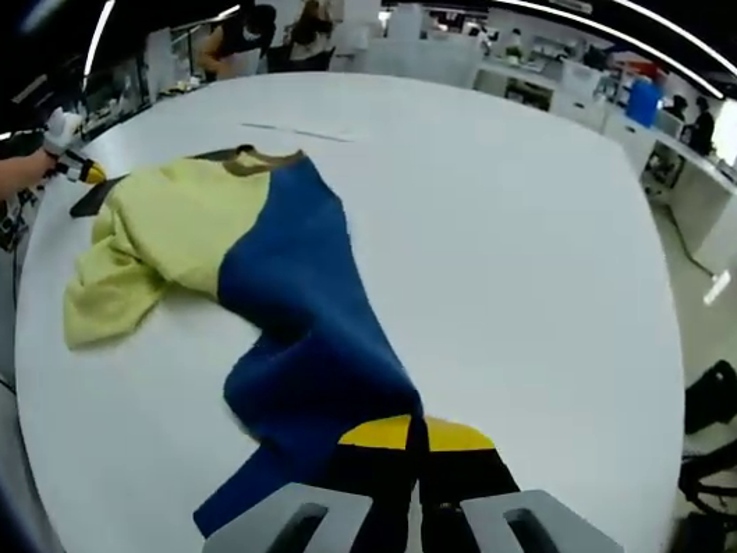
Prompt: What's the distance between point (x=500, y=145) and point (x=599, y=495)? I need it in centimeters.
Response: 42.6 centimeters

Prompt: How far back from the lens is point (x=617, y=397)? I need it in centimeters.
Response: 12.5 centimeters

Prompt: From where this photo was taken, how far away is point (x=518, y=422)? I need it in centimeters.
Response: 13.0 centimeters

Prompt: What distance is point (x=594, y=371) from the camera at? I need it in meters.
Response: 0.141 meters

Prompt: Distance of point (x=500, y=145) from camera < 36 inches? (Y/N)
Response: Y

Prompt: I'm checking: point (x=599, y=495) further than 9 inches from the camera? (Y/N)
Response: N

